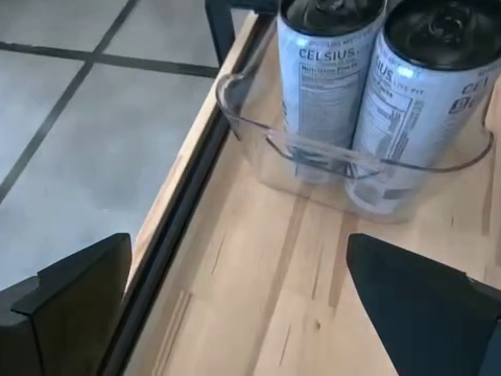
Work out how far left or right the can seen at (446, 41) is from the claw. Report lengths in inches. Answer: Right 3.8 inches
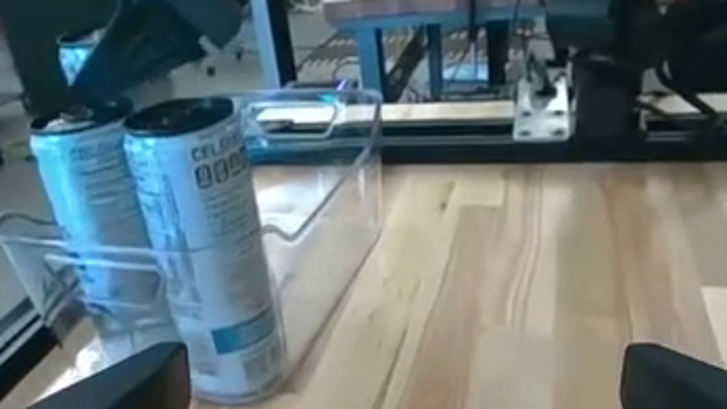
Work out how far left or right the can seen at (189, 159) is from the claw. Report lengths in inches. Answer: Left 3.4 inches
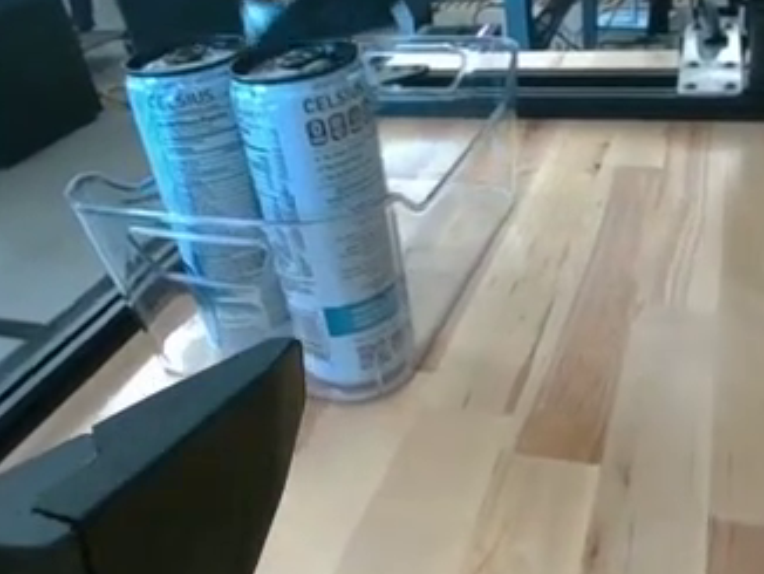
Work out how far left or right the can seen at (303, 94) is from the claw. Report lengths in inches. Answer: Left 3.3 inches
